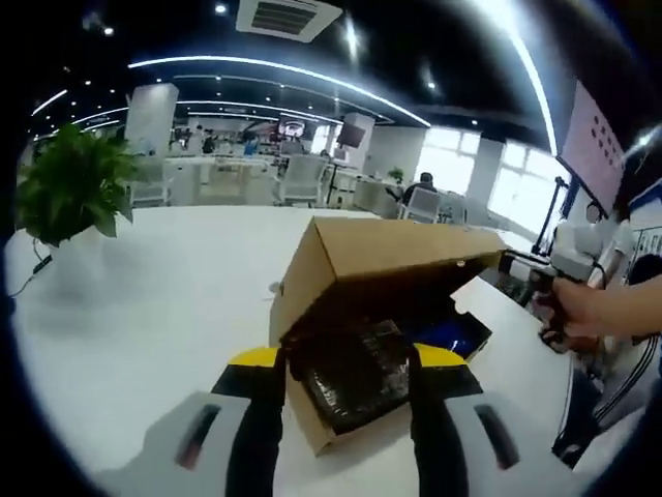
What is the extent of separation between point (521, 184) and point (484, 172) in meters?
0.899

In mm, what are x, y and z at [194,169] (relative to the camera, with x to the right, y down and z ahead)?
(-1992, -1108, 2273)

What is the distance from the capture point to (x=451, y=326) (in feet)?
1.041

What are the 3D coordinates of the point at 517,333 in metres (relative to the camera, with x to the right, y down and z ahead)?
(0.471, 0.221, 0.418)

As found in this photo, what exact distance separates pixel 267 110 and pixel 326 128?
1808 mm

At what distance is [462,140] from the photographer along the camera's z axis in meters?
3.985

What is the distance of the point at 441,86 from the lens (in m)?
2.744

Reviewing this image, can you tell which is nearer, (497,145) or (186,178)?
(186,178)

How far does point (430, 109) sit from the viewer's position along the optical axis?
3805mm

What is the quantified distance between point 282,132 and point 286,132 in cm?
4.9

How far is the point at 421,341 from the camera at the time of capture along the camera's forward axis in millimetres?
278

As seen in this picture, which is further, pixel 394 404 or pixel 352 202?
pixel 352 202

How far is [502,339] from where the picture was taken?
1.297ft

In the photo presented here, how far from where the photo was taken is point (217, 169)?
3.000m

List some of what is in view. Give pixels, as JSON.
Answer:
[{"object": "cardboard shoe box", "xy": [310, 419]}, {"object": "potted plant", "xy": [67, 192]}, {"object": "thin cable", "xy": [36, 269]}, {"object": "white table", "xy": [134, 311]}]

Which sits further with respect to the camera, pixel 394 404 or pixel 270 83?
pixel 270 83

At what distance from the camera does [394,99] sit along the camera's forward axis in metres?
3.902

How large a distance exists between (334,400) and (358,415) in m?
0.027
